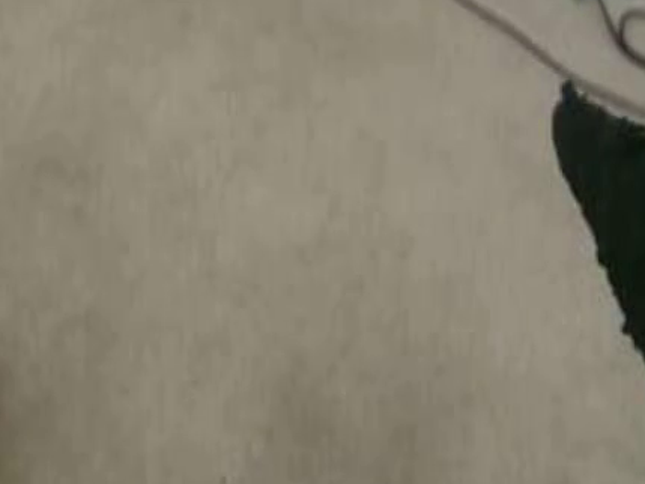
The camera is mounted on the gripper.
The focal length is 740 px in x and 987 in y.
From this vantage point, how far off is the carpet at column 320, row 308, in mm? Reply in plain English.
737 mm.
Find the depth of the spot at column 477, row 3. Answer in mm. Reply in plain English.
It's 1267 mm away.
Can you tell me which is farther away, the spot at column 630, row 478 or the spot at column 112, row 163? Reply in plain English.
The spot at column 112, row 163 is the more distant one.
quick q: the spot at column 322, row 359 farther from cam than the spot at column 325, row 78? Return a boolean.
false
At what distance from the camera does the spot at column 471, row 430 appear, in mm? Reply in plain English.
I'd say 666 mm.
